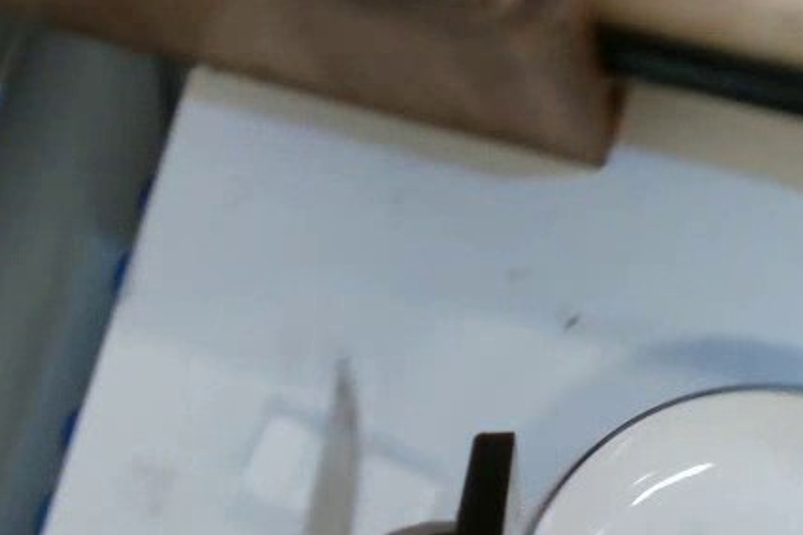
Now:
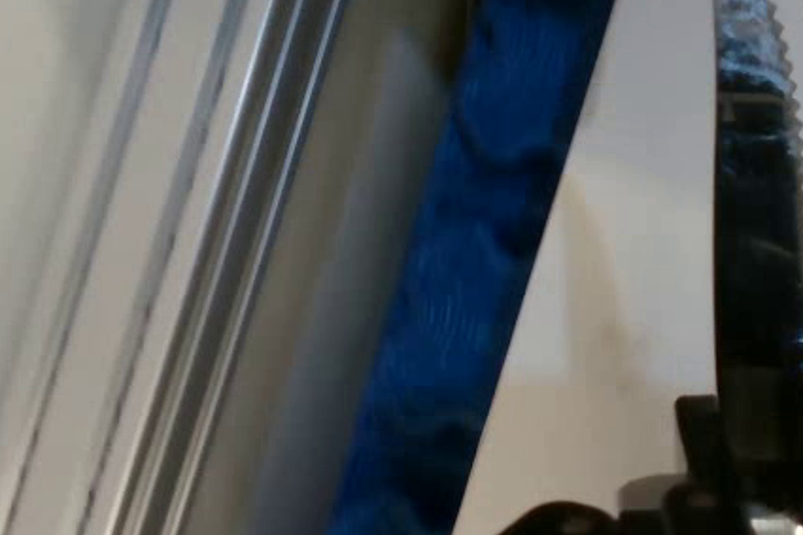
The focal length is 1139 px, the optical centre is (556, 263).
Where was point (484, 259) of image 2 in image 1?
hidden
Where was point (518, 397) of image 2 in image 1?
out of view
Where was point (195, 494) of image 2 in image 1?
out of view
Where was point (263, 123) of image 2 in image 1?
out of view
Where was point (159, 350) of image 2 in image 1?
out of view
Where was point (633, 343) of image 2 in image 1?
[152, 494]
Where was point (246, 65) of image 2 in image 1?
out of view
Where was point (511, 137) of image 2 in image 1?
hidden
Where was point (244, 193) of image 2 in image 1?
out of view
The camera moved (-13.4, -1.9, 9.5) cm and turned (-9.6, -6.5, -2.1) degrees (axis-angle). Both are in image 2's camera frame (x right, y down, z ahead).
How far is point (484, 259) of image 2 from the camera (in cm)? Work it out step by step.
In image 1: hidden, so can't triangulate
Depth ≈ 61.0 cm
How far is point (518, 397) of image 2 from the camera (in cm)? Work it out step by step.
In image 1: out of view, so can't triangulate
Depth ≈ 39.3 cm
